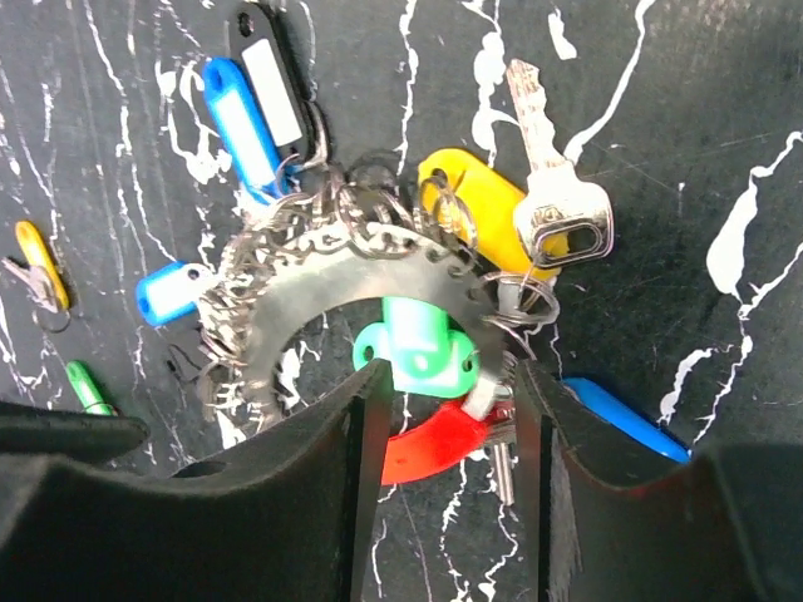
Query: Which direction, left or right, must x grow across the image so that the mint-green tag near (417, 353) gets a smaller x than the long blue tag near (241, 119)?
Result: Left.
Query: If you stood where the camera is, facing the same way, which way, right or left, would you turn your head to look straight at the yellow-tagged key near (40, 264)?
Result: Left.
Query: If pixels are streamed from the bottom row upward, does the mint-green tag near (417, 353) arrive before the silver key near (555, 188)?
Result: Yes.
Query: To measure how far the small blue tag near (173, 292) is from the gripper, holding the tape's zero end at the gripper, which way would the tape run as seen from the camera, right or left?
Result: Left.
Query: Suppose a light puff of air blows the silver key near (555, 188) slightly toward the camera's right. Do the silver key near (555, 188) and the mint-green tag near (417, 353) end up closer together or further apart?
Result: Further apart.
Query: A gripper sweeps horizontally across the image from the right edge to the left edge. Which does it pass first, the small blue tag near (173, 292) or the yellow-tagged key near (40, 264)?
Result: The small blue tag.
